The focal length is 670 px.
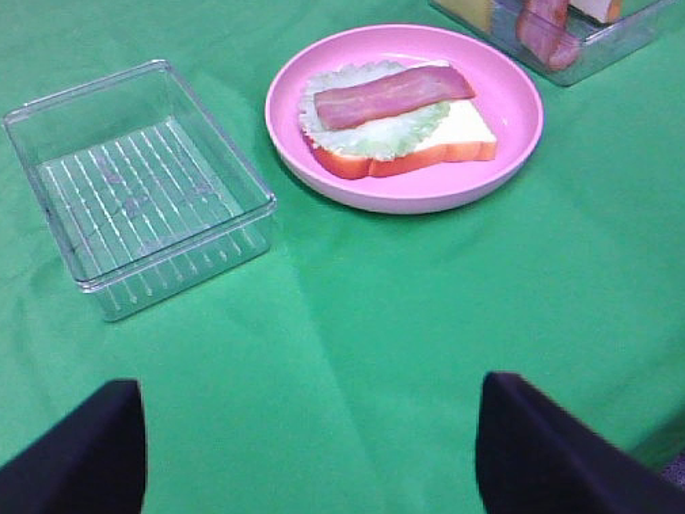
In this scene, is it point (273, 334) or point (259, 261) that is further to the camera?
point (259, 261)

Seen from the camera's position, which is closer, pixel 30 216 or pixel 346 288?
pixel 346 288

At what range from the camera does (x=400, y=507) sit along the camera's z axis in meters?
0.352

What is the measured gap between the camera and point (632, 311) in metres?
0.433

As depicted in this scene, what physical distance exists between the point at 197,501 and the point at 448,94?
348mm

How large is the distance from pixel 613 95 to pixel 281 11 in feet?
1.041

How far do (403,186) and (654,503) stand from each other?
425 millimetres

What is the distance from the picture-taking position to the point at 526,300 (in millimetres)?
437

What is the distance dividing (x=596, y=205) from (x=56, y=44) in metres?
0.498

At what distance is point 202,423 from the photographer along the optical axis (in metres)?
0.379

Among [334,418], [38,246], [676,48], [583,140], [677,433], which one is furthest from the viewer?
[676,48]

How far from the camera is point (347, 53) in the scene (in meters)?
0.575

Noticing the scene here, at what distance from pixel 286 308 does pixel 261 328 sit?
0.072ft

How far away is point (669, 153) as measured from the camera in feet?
1.726

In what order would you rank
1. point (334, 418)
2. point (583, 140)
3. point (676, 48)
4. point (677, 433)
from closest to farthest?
point (334, 418)
point (677, 433)
point (583, 140)
point (676, 48)

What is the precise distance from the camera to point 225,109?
0.560m

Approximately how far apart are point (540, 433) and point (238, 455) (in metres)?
0.297

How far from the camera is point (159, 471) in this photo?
362mm

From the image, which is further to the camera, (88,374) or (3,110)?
(3,110)

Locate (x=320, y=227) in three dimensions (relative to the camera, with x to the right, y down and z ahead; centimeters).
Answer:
(-1.6, -2.1, 47.5)

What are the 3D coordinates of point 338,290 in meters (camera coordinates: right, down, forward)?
(-0.003, 0.022, 0.440)

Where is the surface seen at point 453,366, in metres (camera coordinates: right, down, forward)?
(0.066, 0.066, 0.406)

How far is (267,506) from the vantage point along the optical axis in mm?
351
